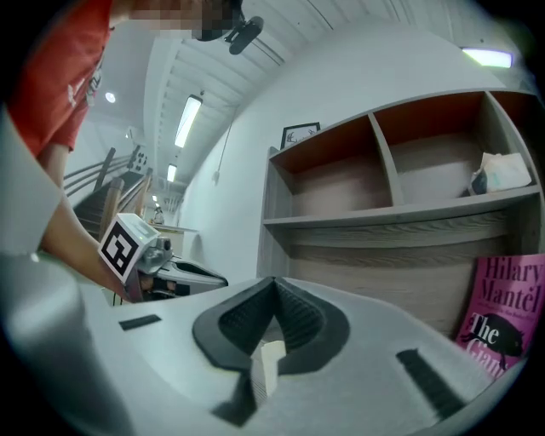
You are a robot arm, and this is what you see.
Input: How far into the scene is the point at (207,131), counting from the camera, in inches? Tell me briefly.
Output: In this image, the depth of the point at (207,131) is roughly 82 inches.
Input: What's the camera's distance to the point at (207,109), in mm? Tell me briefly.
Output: From the lens, the point at (207,109) is about 1615 millimeters away.
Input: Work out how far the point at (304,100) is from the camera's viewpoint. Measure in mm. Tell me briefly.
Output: From where the picture was taken, the point at (304,100) is about 546 millimeters away.
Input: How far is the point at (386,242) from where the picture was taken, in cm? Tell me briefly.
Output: The range from the camera to the point at (386,242) is 23 centimeters.
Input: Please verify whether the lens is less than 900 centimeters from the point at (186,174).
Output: yes
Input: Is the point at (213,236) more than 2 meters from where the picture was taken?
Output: no
